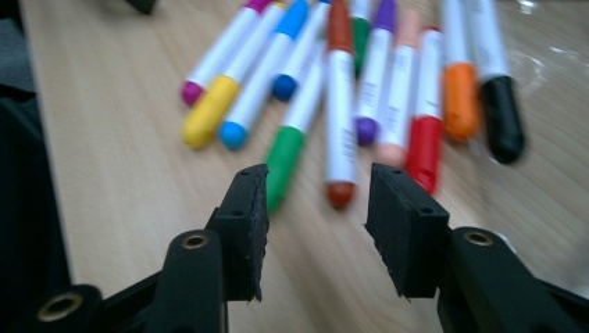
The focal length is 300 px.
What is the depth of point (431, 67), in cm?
18.4
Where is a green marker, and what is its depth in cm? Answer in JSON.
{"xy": [285, 151], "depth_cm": 15.6}
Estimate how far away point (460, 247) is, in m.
0.064
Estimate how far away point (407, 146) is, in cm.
16.1
